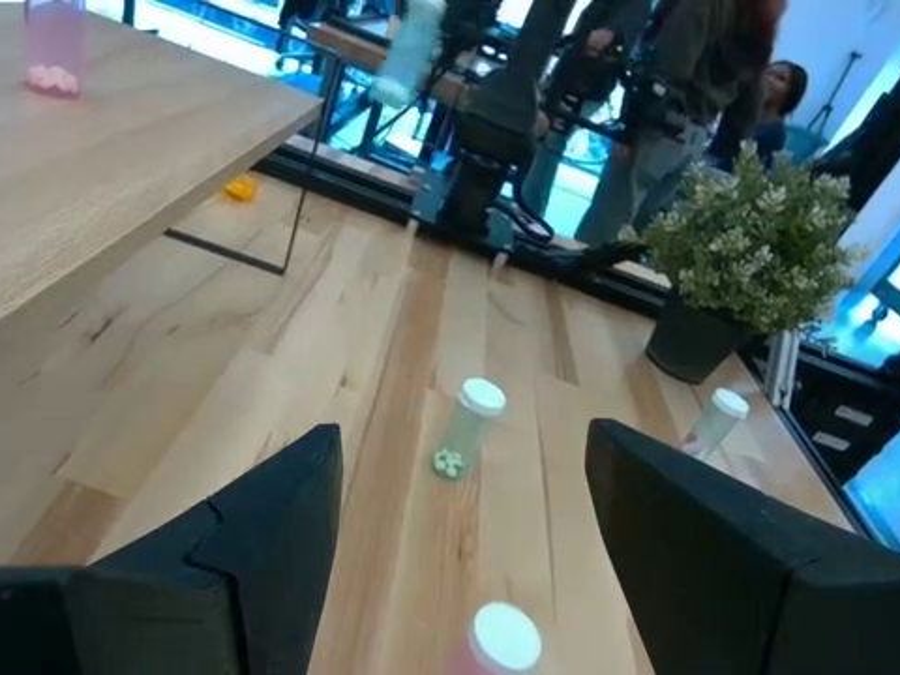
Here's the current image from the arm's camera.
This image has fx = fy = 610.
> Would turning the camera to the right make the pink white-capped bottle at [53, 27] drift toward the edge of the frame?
Yes.
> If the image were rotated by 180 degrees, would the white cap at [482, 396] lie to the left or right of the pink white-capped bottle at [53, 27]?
Left.
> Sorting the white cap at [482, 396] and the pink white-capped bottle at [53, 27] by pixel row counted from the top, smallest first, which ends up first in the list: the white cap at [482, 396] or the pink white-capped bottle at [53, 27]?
The pink white-capped bottle.
